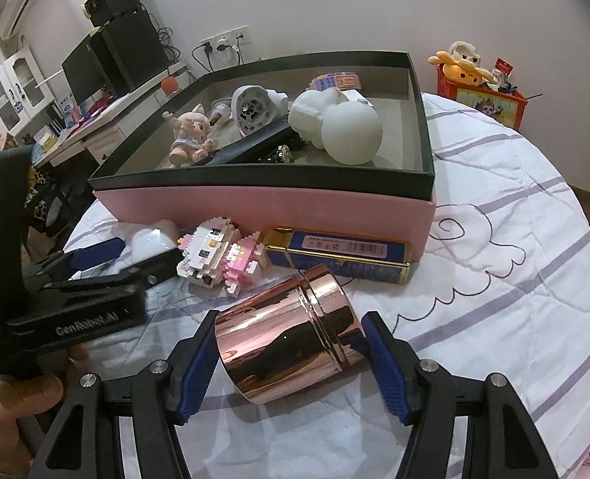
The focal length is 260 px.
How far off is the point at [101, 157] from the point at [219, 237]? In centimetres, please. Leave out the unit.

117.4

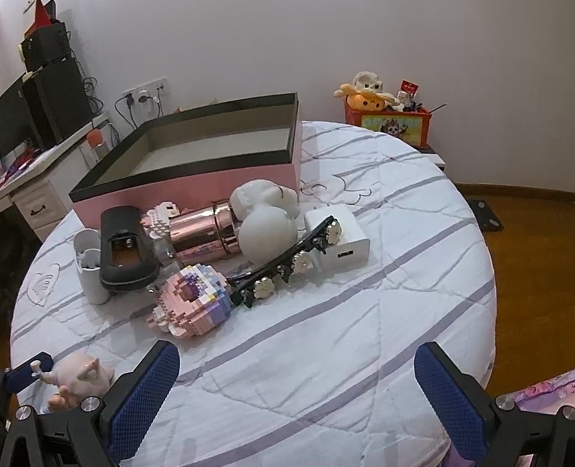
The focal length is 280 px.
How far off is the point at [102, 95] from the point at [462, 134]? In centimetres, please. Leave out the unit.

186.0

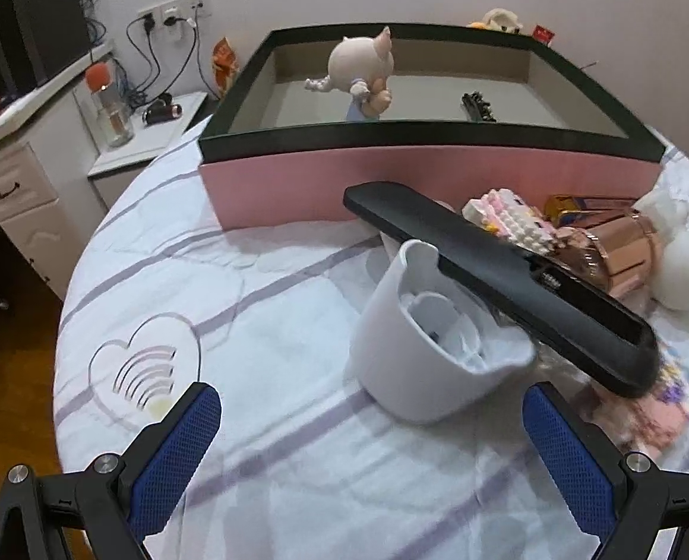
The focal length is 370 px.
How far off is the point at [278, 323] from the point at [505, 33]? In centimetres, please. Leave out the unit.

37.3

